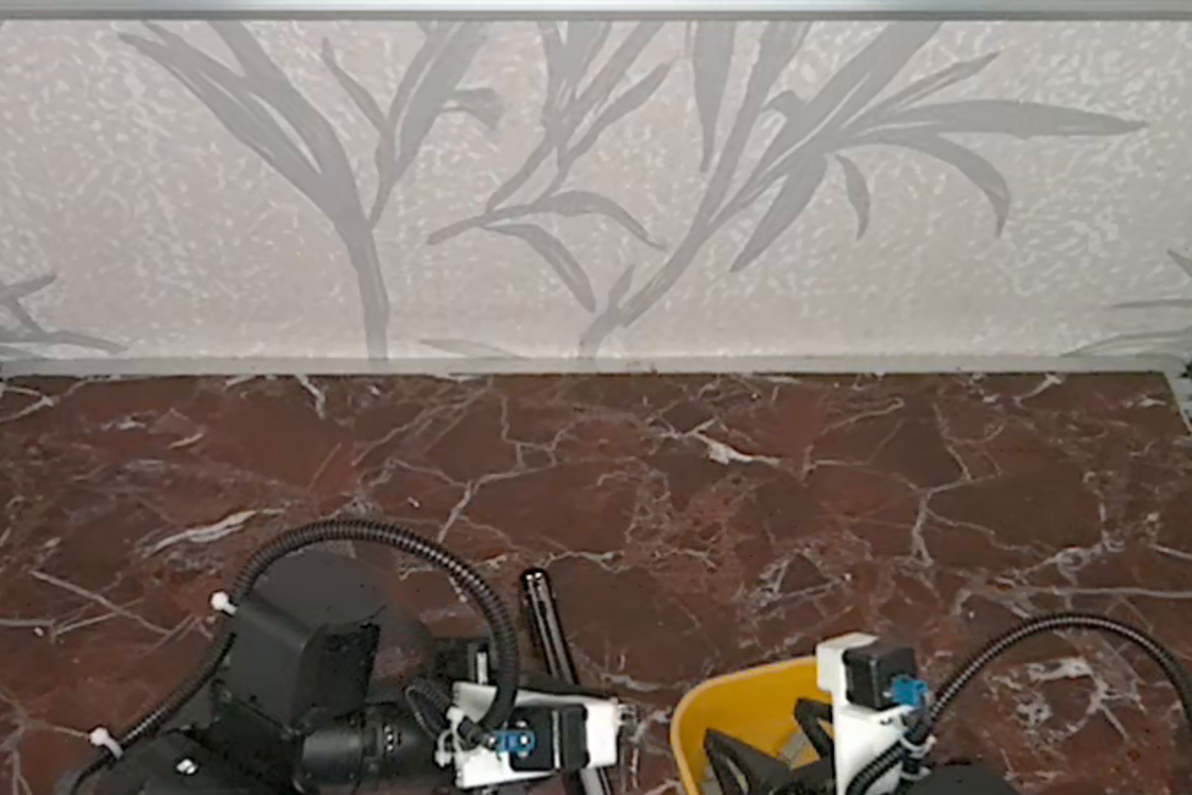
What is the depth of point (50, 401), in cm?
121.6
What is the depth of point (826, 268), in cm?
120.8
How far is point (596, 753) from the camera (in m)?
0.62
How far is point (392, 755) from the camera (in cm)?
65.1
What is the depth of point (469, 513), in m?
1.14
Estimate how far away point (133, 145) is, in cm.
108.6
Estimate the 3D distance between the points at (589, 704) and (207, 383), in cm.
74.1
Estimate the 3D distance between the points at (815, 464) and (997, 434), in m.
0.18
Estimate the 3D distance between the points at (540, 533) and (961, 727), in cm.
37.5
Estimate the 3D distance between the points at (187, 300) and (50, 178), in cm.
16.6
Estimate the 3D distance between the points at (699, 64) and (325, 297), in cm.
40.9
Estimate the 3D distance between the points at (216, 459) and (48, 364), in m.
0.23
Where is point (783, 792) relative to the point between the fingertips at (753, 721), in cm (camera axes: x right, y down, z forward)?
0.2, 2.2, -9.0
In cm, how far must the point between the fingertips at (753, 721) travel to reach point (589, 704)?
22.1
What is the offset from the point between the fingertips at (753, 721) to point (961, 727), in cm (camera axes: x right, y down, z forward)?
19.3, 4.0, 19.3
